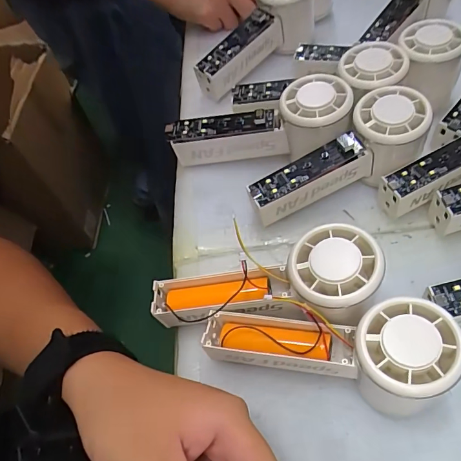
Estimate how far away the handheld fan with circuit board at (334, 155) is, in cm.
31.4
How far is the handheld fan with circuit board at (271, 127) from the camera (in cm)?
33.3
